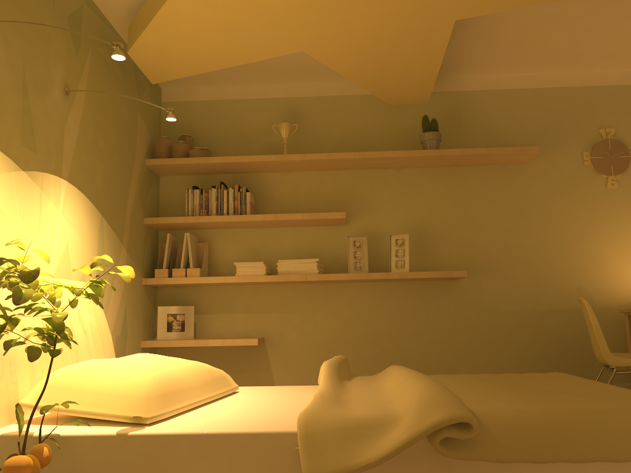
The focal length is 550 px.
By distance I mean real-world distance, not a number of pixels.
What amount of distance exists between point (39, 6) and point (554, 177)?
3.28m

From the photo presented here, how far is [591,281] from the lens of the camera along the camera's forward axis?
3713 mm

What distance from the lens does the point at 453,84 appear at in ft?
13.0

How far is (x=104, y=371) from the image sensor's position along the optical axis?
1856 mm

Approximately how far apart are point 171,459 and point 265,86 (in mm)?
3018

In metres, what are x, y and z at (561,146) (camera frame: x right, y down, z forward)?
(1.74, -0.64, 3.86)

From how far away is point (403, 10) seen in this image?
263 centimetres

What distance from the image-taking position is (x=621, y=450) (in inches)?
57.3

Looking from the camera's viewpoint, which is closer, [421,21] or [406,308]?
[421,21]

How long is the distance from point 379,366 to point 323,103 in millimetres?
1901

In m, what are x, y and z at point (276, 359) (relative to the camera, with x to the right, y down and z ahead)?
(-0.27, 0.84, 3.73)

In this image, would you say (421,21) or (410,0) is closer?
(410,0)

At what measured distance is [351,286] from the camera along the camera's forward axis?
3779 millimetres

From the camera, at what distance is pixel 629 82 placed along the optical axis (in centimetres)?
390

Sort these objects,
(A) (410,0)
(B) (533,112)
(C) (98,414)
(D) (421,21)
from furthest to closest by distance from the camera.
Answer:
(B) (533,112), (D) (421,21), (A) (410,0), (C) (98,414)

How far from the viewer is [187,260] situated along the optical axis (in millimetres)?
3667

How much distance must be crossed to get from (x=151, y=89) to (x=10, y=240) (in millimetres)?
1987

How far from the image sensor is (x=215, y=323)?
3.78 metres

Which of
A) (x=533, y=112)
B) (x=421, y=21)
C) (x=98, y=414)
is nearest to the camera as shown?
(x=98, y=414)

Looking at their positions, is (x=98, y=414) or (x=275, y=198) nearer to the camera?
(x=98, y=414)

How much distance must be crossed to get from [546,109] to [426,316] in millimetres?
1713

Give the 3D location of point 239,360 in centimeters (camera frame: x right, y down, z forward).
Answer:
(-52, 85, 374)

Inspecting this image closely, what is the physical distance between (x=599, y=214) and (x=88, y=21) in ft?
11.2
